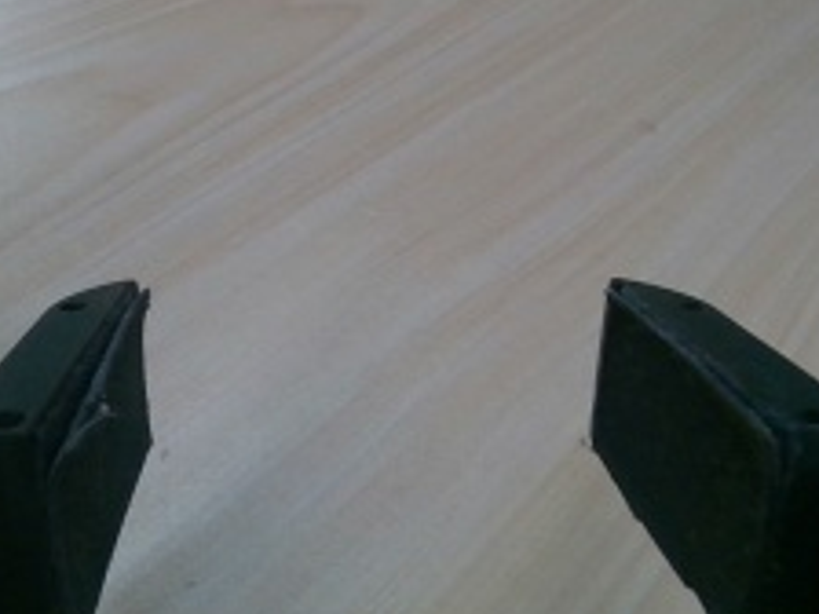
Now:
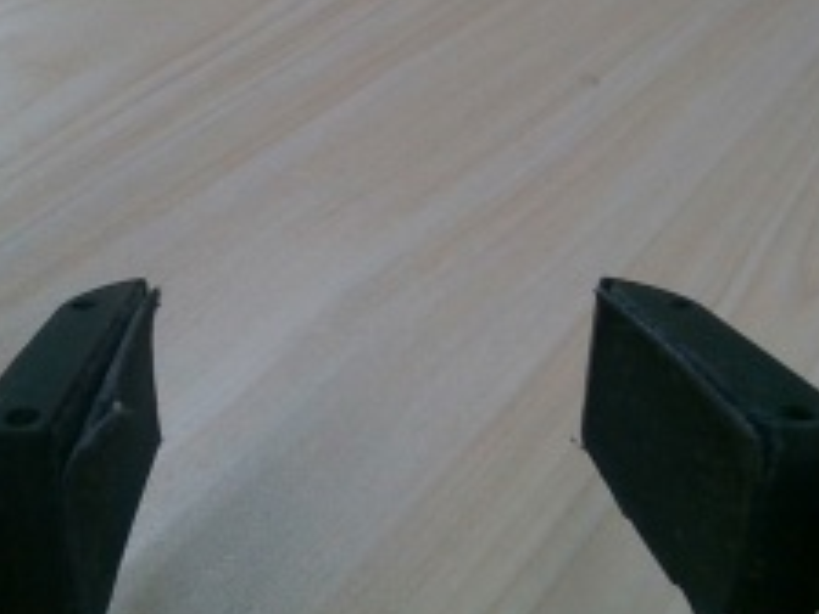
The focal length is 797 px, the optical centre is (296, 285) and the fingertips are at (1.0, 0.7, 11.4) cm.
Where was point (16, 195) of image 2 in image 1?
[98, 223]
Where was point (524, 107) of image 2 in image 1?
[580, 150]
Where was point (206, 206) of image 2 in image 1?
[281, 240]
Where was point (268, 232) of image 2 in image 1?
[341, 267]
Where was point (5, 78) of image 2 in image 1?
[86, 107]
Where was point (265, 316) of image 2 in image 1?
[338, 349]
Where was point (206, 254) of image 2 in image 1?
[282, 287]
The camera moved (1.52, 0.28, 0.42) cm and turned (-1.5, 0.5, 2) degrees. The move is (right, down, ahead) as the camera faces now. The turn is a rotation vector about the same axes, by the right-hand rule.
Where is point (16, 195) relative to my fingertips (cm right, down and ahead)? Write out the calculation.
In image 1: (98, 223)
Lens distortion: small
Without the rotation = (98, 223) rotated by (1.5, -0.5, -2) degrees = (88, 209)
Shift in x = 88 - 16 = 72 px
Pixels from centre = 88 - 296 = -208 px
Depth = (focal length × move right - pixels from centre × move ahead) / shift = (797 × 1.52 - (-208) × 0.42) / 72 = (1211.44 - (-87.36)) / 72 = 1298.8 / 72 = 18.0 cm
Right of the camera = (x - centre x) × depth / focal length = (16 - 296) × 18.0 / 797 = -6.3 cm
Down from the camera = (y - centre y) × depth / focal length = (195 - 285) × 18.0 / 797 = -2.0 cm
Offset = (right, down, depth) - fingertips = (-6.3, -2.0, 18.0) - (1.0, 0.7, 11.4) = (-7.3, -2.7, 6.6) cm
Would the fingertips close on that exact spot? no
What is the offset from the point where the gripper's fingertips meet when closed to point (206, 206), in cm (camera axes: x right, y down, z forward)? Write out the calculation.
In image 1: (281, 240)
Lens distortion: small
Without the rotation = (281, 240) rotated by (1.5, -0.5, -2) degrees = (272, 220)
Shift in x = 272 - 206 = 66 px
Pixels from centre = 272 - 296 = -24 px
Depth = (focal length × move right - pixels from centre × move ahead) / shift = (797 × 1.52 - (-24) × 0.42) / 66 = (1211.44 - (-10.08)) / 66 = 1221.52 / 66 = 18.5 cm
Right of the camera = (x - centre x) × depth / focal length = (206 - 296) × 18.5 / 797 = -2.1 cm
Down from the camera = (y - centre y) × depth / focal length = (206 - 285) × 18.5 / 797 = -1.8 cm
Offset = (right, down, depth) - fingertips = (-2.1, -1.8, 18.5) - (1.0, 0.7, 11.4) = (-3.1, -2.5, 7.1) cm
Would the fingertips close on that exact spot? no
